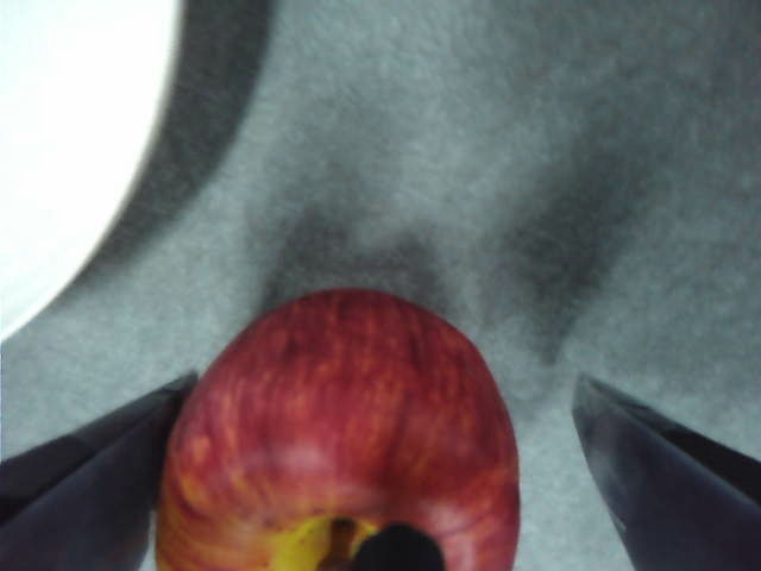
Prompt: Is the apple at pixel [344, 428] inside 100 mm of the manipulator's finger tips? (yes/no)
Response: yes

